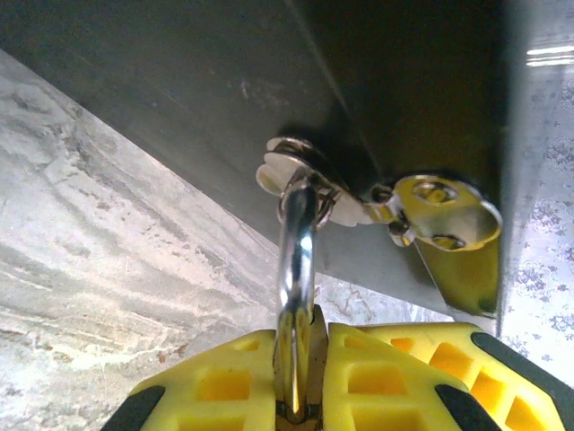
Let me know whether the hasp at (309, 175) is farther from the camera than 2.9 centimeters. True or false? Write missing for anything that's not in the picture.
True.

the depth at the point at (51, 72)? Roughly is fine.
7 centimeters.

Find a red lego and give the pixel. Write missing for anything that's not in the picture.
missing

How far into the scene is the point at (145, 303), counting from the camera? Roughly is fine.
10 centimeters.

